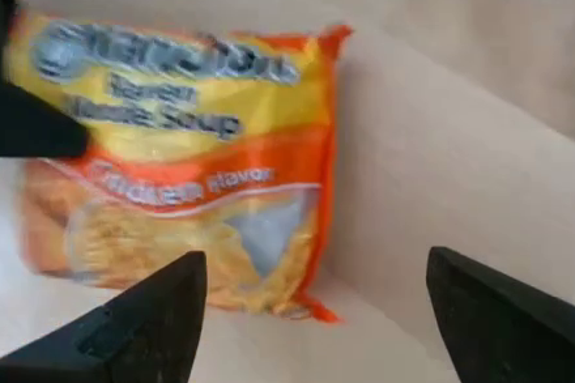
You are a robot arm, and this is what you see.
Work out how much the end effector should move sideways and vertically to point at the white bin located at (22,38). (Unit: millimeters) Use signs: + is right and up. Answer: white bin not found
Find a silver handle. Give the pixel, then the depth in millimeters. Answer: not in this picture
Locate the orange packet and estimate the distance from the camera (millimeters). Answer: (182,158), 150 millimeters
